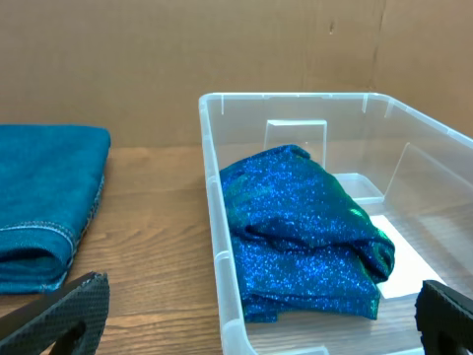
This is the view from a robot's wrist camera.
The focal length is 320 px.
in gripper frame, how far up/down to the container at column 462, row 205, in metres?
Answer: 0.106 metres down
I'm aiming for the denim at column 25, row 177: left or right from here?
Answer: Left
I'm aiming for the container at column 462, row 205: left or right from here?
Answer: Right
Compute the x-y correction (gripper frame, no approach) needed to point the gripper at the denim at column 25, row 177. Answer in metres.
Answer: 0.277 metres left; 0.090 metres down
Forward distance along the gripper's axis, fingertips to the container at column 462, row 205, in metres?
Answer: 0.226 metres
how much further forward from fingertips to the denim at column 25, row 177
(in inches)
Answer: 10.3 inches
